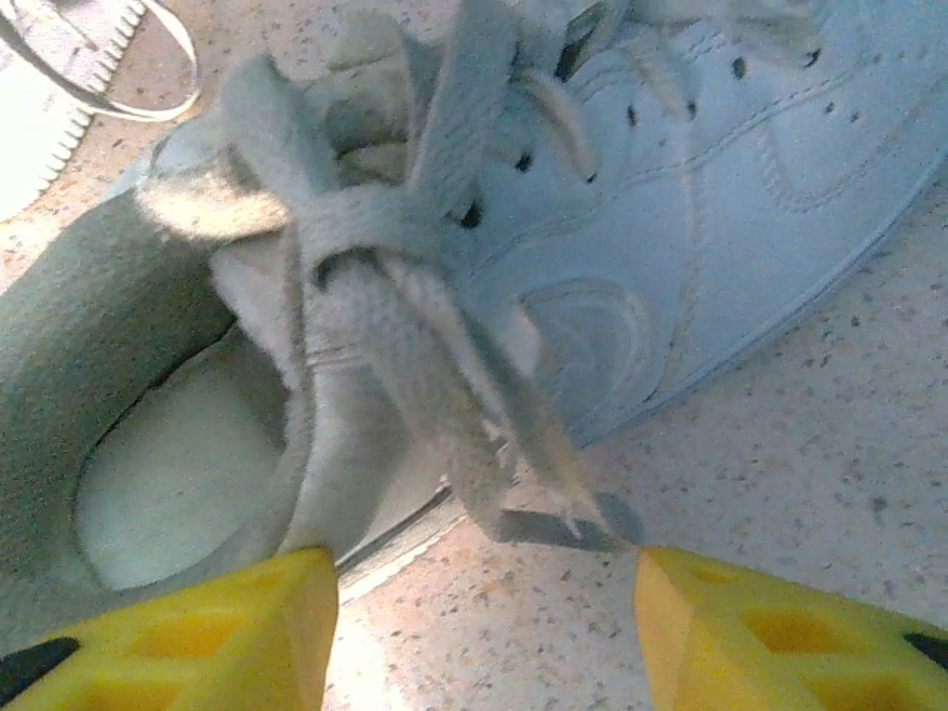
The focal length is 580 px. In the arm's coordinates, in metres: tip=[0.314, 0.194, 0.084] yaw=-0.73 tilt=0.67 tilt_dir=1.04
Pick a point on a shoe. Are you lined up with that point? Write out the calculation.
Shoe: pixel (498, 222)
Spot straight below the gripper: (523, 533)
Error right in the picture ≈ 0.005 m, ignoring height (the point only appears left of the landing spot because of the viewpoint)
Error up in the picture ≈ 0.054 m
Picture right, in the arm's axes = (cos(yaw), sin(yaw)) = (cos(-0.73), sin(-0.73)) = (0.745, -0.667)
Picture up, in the arm's axes = (-sin(yaw), cos(yaw)) = (0.667, 0.745)
Move = error right × picture right + error up × picture up = 0.005 × (0.745, -0.667) + 0.054 × (0.667, 0.745) = (0.040, 0.037) m
Goal = tip + move = (0.314, 0.194) + (0.040, 0.037) = (0.354, 0.231) m
Length of the move = √(0.040² + 0.037²) = 0.054 m
Lined up (within 0.02 m)? 0.054 ≥ 0.02, so no
